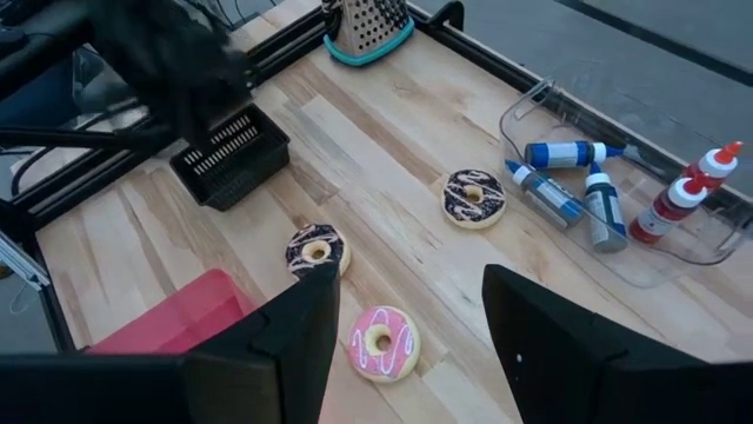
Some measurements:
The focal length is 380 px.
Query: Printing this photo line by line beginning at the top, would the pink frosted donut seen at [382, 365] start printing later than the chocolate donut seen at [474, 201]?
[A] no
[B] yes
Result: B
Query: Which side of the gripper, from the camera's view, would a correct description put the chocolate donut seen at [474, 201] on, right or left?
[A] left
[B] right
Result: B
